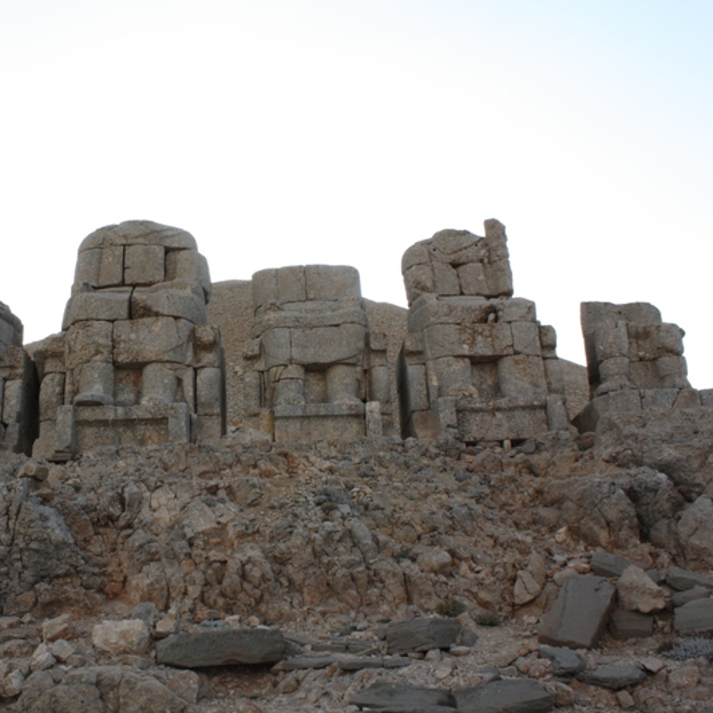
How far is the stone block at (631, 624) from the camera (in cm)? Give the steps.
Edge pixels: (608, 625), (653, 625)
Real size ≈ 31.5 cm
Size in pixels = 653 - 608 = 45 px
Focal length ≈ 960 px
Depth = focal length * real size / size in pixels = 960 * 31.5 / 45 = 672.0 cm
